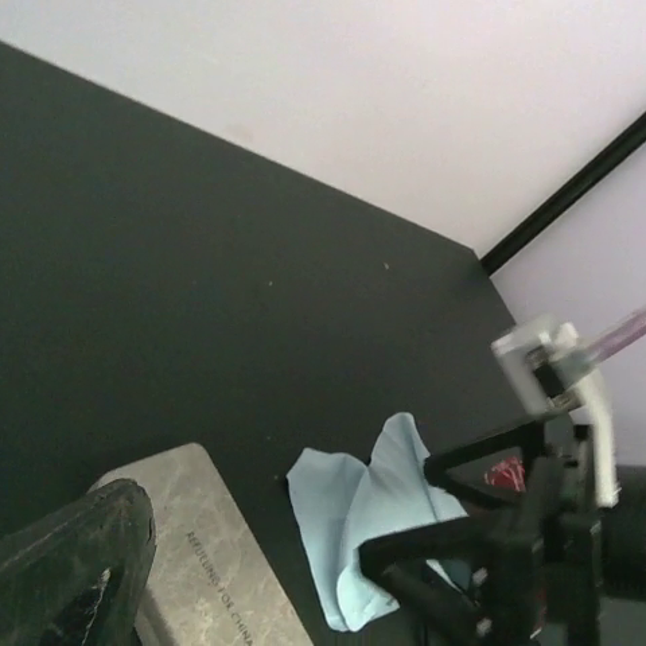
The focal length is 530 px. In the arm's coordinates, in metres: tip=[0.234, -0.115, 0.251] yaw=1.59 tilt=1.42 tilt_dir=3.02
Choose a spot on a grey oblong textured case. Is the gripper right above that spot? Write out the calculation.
Grey oblong textured case: pixel (214, 592)
Going straight down, the gripper lands: below the image
Error right in the image: about 0.051 m
Error up in the image: about 0.077 m
Image right, in the arm's axes = (cos(yaw), sin(yaw)) = (cos(1.59), sin(1.59)) = (-0.019, 1.000)
Image up, in the arm's axes = (-sin(yaw), cos(yaw)) = (-1.000, -0.019)
Move = error right * image right + error up * image up = 0.051 * (-0.019, 1.000) + 0.077 * (-1.000, -0.019) = (-0.078, 0.050) m
New position = tip + move = (0.234, -0.115) + (-0.078, 0.050) = (0.156, -0.065) m
Length of the move = sqrt((-0.078)^2 + 0.050^2) = 0.093 m
Lined up (within 0.02 m)? 0.093 >= 0.02, so no
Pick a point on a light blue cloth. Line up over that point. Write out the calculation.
Light blue cloth: pixel (346, 501)
Going straight down, the gripper lands: below the image
Error right in the image: about 0.150 m
Error up in the image: about 0.194 m
Image right, in the arm's axes = (cos(yaw), sin(yaw)) = (cos(1.59), sin(1.59)) = (-0.019, 1.000)
Image up, in the arm's axes = (-sin(yaw), cos(yaw)) = (-1.000, -0.019)
Move = error right * image right + error up * image up = 0.150 * (-0.019, 1.000) + 0.194 * (-1.000, -0.019) = (-0.197, 0.146) m
New position = tip + move = (0.234, -0.115) + (-0.197, 0.146) = (0.037, 0.031) m
Length of the move = sqrt((-0.197)^2 + 0.146^2) = 0.245 m
Lined up already (within 0.02 m)? 0.245 >= 0.02, so no
